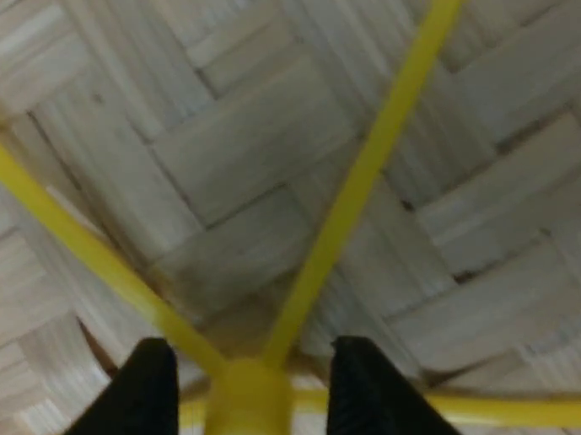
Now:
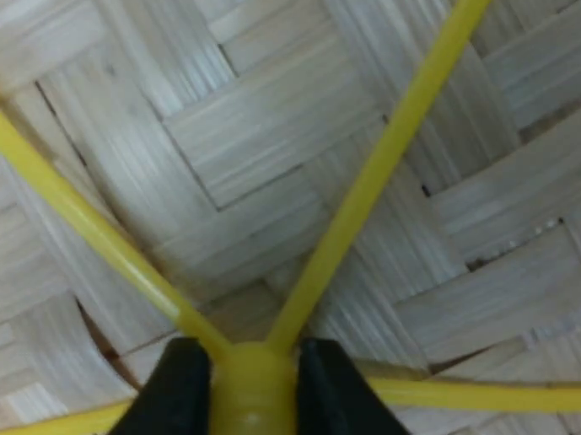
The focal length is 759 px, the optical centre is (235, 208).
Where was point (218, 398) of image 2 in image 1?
moved
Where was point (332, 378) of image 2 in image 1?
on the gripper
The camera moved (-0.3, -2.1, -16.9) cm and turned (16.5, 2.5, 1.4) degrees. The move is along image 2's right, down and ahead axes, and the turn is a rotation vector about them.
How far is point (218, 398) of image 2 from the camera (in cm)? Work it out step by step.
Match in image 1: it moved, so can't triangulate
Depth ≈ 11.8 cm
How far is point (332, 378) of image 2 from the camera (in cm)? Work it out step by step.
Match in image 1: it moves with the camera, so can't triangulate
Depth ≈ 10.1 cm
